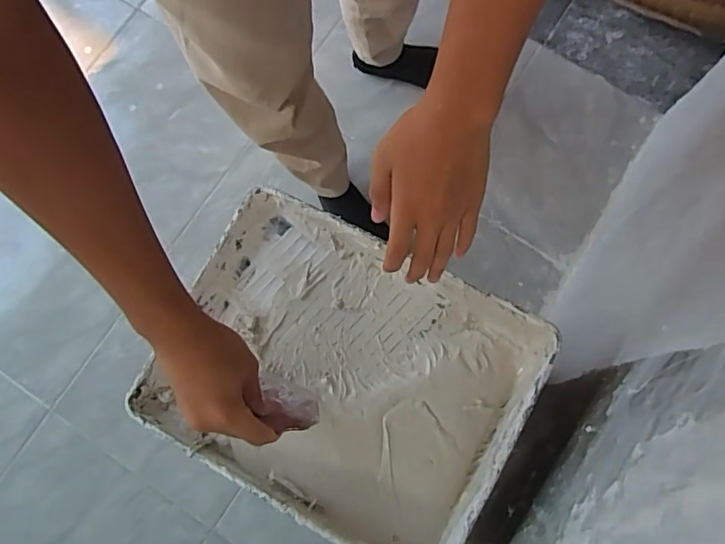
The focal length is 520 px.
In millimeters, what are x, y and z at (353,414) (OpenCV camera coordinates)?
(-9, 148, 524)

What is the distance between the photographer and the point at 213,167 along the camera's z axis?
3.683 ft

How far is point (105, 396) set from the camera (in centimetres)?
100.8

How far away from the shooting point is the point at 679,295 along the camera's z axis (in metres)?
0.465

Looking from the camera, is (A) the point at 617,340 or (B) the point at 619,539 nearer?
(B) the point at 619,539

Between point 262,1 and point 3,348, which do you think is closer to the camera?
point 262,1

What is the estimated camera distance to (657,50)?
1213 millimetres

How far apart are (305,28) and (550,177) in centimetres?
64.1

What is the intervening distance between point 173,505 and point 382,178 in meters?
0.811

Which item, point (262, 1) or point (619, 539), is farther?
point (262, 1)

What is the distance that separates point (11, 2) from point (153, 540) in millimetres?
923

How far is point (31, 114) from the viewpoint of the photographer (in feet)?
0.984

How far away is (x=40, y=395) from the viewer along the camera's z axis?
3.277 ft

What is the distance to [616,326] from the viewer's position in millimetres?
571

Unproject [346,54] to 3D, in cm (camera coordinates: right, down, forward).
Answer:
(-3.2, -44.4, 114.1)

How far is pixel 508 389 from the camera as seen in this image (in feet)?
1.769

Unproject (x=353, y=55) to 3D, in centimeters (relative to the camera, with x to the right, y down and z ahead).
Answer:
(-1.7, -44.3, 114.1)

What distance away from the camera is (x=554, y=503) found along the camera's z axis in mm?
424

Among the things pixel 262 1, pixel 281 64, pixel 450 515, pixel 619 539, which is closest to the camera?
pixel 619 539

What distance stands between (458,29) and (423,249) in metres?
0.169

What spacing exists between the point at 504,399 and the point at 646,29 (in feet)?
3.516

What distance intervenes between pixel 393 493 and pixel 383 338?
15.9cm

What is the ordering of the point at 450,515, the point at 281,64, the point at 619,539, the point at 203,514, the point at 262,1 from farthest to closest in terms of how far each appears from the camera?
the point at 203,514
the point at 281,64
the point at 262,1
the point at 450,515
the point at 619,539
